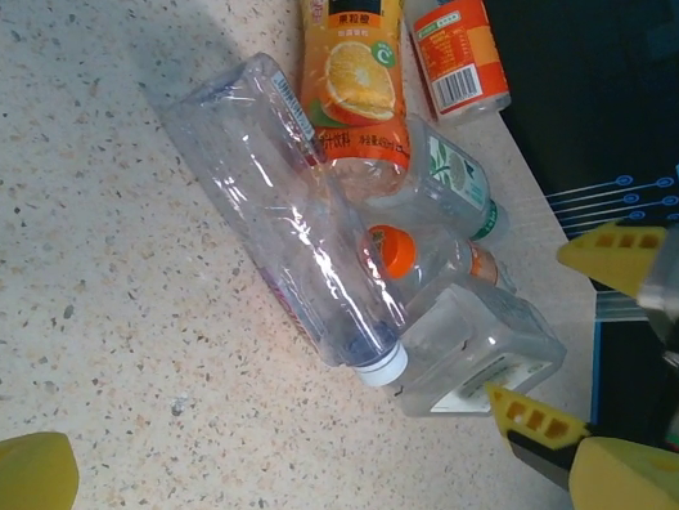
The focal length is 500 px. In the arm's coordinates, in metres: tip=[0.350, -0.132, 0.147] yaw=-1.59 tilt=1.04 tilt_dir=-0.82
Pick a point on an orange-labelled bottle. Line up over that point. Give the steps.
Orange-labelled bottle: pixel (457, 45)
Going straight down, the gripper lands at: (36, 412)
Error right in the picture ≈ 0.254 m
Error up in the picture ≈ 0.257 m
Picture right, in the arm's axes = (cos(yaw), sin(yaw)) = (cos(-1.59), sin(-1.59)) = (-0.019, -1.000)
Picture up, in the arm's axes = (-sin(yaw), cos(yaw)) = (1.000, -0.019)
Move = error right × picture right + error up × picture up = 0.254 × (-0.019, -1.000) + 0.257 × (1.000, -0.019) = (0.252, -0.259) m
Goal = tip + move = (0.350, -0.132) + (0.252, -0.259) = (0.602, -0.391) m
Length of the move = √(0.252² + (-0.259)²) = 0.361 m
Already lined up (within 0.02 m)? 0.361 ≥ 0.02, so no
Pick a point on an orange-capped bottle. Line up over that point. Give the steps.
Orange-capped bottle: pixel (418, 254)
Going straight down, the gripper lands at: (36, 412)
Error right in the picture ≈ 0.190 m
Error up in the picture ≈ 0.085 m
Picture right, in the arm's axes = (cos(yaw), sin(yaw)) = (cos(-1.59), sin(-1.59)) = (-0.019, -1.000)
Picture up, in the arm's axes = (-sin(yaw), cos(yaw)) = (1.000, -0.019)
Move = error right × picture right + error up × picture up = 0.190 × (-0.019, -1.000) + 0.085 × (1.000, -0.019) = (0.081, -0.192) m
Goal = tip + move = (0.350, -0.132) + (0.081, -0.192) = (0.431, -0.324) m
Length of the move = √(0.081² + (-0.192)²) = 0.208 m
Already lined up (within 0.02 m)? 0.208 ≥ 0.02, so no
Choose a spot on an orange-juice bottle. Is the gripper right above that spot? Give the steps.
Orange-juice bottle: pixel (355, 72)
Going straight down, the gripper lands at: (36, 412)
Error right in the picture ≈ 0.118 m
Error up in the picture ≈ 0.167 m
Picture right, in the arm's axes = (cos(yaw), sin(yaw)) = (cos(-1.59), sin(-1.59)) = (-0.019, -1.000)
Picture up, in the arm's axes = (-sin(yaw), cos(yaw)) = (1.000, -0.019)
Move = error right × picture right + error up × picture up = 0.118 × (-0.019, -1.000) + 0.167 × (1.000, -0.019) = (0.165, -0.121) m
Goal = tip + move = (0.350, -0.132) + (0.165, -0.121) = (0.515, -0.253) m
Length of the move = √(0.165² + (-0.121)²) = 0.205 m
Lined up (within 0.02 m)? 0.205 ≥ 0.02, so no
